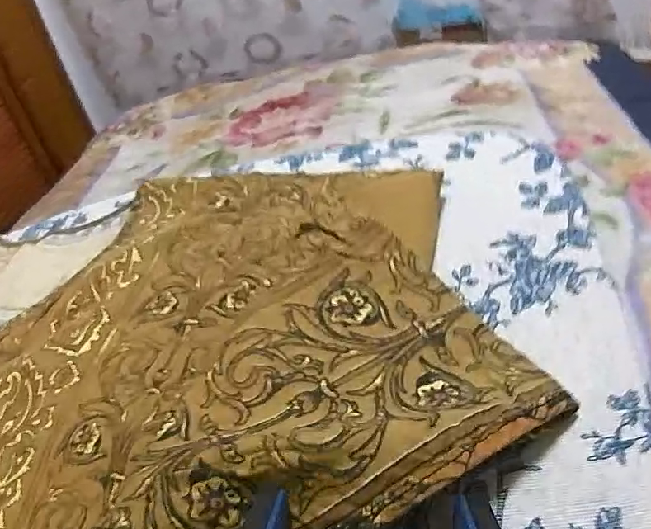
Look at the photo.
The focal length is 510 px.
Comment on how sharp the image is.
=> The image is somewhat soft and blurry, especially in the background.
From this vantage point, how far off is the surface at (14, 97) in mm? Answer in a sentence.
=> From the lens, the surface at (14, 97) is about 1157 mm away.
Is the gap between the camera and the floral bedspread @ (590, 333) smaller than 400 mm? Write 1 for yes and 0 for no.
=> 1
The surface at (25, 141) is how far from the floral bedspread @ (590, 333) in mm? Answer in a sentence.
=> The 3D distance between the floral bedspread @ (590, 333) and the surface at (25, 141) comes to 1447 mm.
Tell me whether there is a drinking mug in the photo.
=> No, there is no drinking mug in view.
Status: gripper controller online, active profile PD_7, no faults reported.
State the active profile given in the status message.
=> PD_7
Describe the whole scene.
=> A golden-brown garment with an ornate scrolling flower pattern lies on a white ironing-board-like surface printed with blue flowers. Behind it is a larger fabric-covered surface with pink and red flowers, next to a patterned wall. The dark tips of a gripper show at the bottom edge.
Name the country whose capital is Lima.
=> Peru
